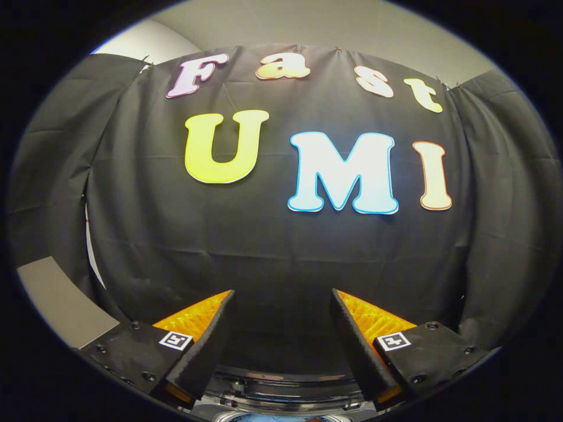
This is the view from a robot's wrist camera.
The spot at pixel (x=290, y=92) closer than 10 inches to the lens?
nope

What's the depth of the spot at pixel (x=244, y=96) in this frame?
It's 24.7 inches away.

What's the camera depth reading for the spot at pixel (x=142, y=120)?
Around 22.7 inches.

Depth to the spot at pixel (x=292, y=118), please.
Around 23.9 inches.

Roughly how far is the spot at pixel (x=290, y=92) from the spot at pixel (x=326, y=145) in the actual scene?
Best guess: 12.3 inches.

please estimate depth for the spot at pixel (x=169, y=104)
Depth: 23.9 inches.

Is distance camera to the spot at pixel (x=326, y=145) smaller than 50 inches?
yep

How far does the spot at pixel (x=329, y=102) lie from the point of view of this shot?
It's about 23.1 inches away.

